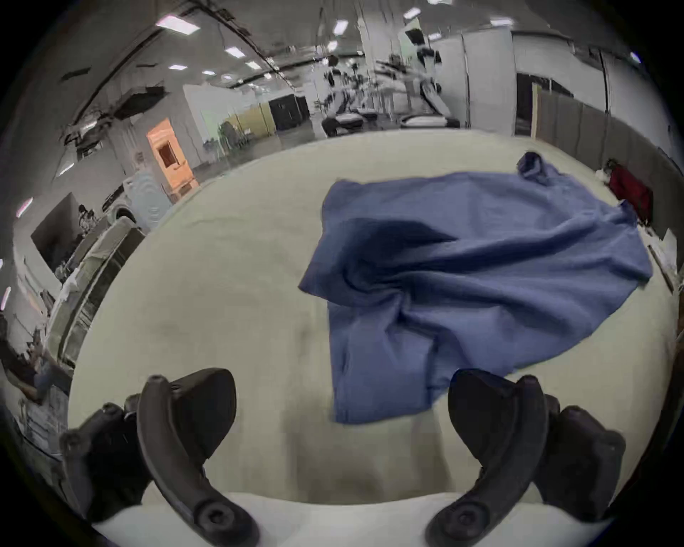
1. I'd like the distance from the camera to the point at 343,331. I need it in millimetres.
Approximately 151 mm.
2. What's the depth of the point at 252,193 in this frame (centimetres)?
Approximately 42.3 cm.
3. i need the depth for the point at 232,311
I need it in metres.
Approximately 0.188 m.
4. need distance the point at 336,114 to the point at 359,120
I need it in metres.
Approximately 0.423 m.
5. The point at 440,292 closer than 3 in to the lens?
No.
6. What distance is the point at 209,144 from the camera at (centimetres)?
Approximately 442.6 cm.
